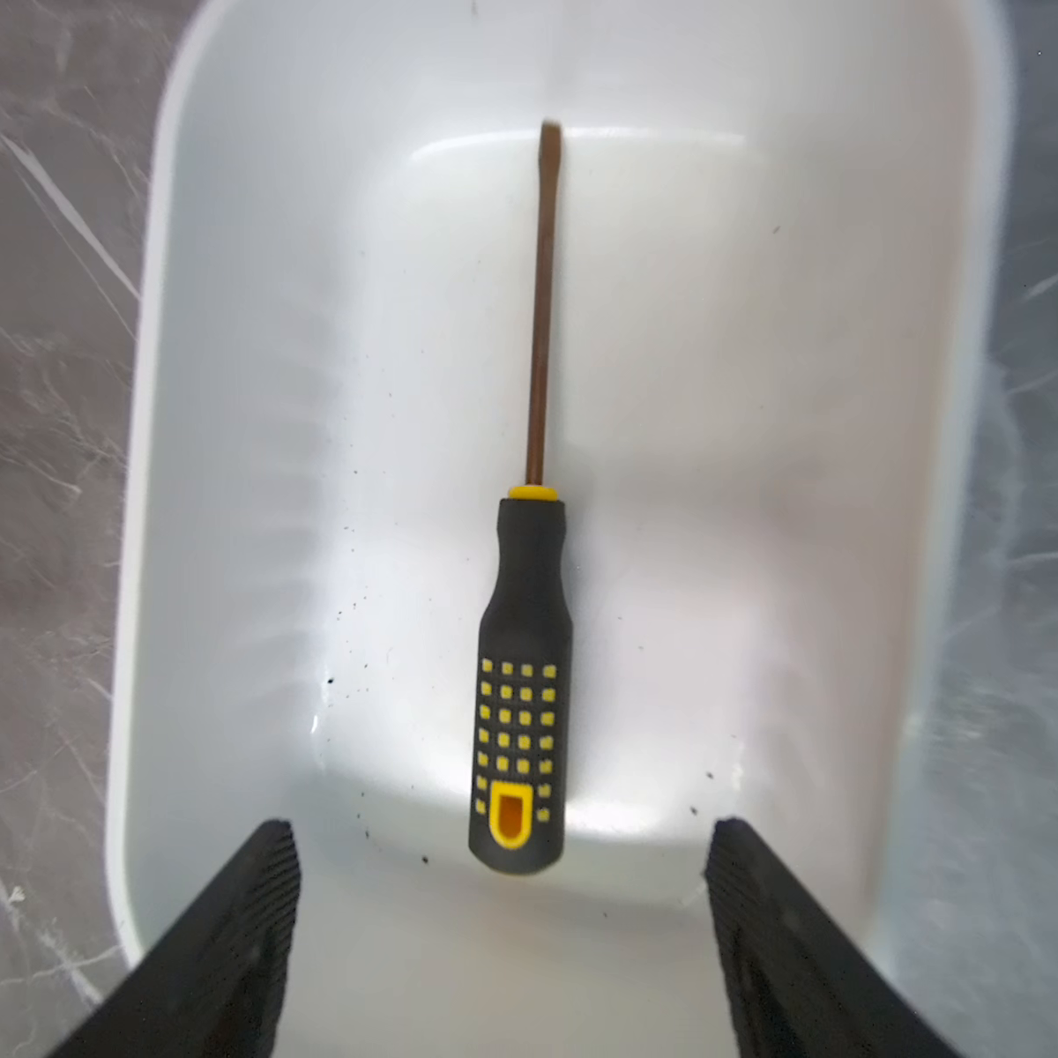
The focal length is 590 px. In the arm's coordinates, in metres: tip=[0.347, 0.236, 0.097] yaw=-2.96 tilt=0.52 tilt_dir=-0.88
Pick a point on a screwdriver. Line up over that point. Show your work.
Screwdriver: pixel (519, 743)
Where the gripper would land: (578, 718)
Offset right in the picture ≈ -0.013 m
Offset up in the picture ≈ -0.004 m
Picture right, in the arm's axes = (cos(yaw), sin(yaw)) = (cos(-2.96), sin(-2.96)) = (-0.984, -0.181)
Picture up, in the arm's axes = (-sin(yaw), cos(yaw)) = (0.181, -0.984)
Move = offset right × picture right + offset up × picture up = -0.013 × (-0.984, -0.181) + (-0.004) × (0.181, -0.984) = (0.012, 0.006) m
New position = tip + move = (0.347, 0.236) + (0.012, 0.006) = (0.359, 0.242) m
Distance to move = √(0.012² + 0.006²) = 0.013 m
Lined up already (within 0.02 m)? 0.013 < 0.02, so yes
